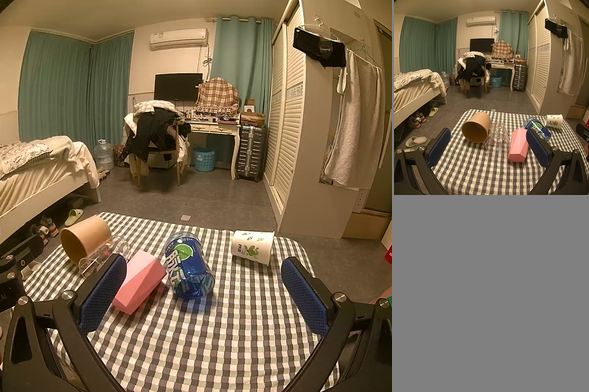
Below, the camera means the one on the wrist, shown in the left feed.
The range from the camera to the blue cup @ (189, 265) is 27 cm.
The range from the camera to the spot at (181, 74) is 235 cm.
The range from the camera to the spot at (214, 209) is 166 cm.
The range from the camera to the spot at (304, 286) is 7 cm.
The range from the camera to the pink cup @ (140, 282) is 25 cm.
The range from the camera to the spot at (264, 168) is 245 cm.
